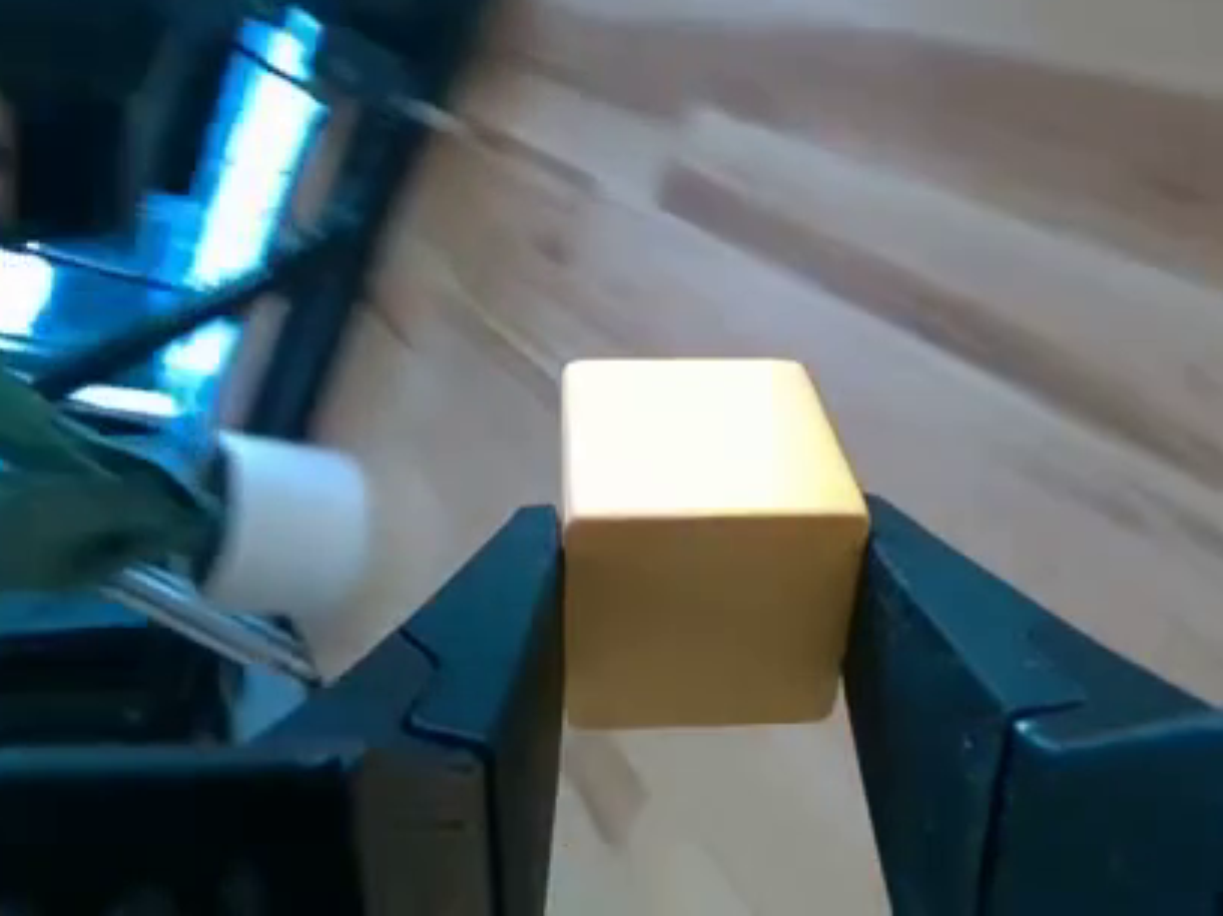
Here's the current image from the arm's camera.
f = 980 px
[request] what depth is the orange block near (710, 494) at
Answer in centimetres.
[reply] Relative to the camera, the orange block near (710, 494) sits at a depth of 9.4 cm.
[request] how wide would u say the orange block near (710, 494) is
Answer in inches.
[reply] The physical width of the orange block near (710, 494) comes out to 1.1 in.
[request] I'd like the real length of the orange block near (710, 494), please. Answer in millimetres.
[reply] The longest measurement of the orange block near (710, 494) is around 40 mm.
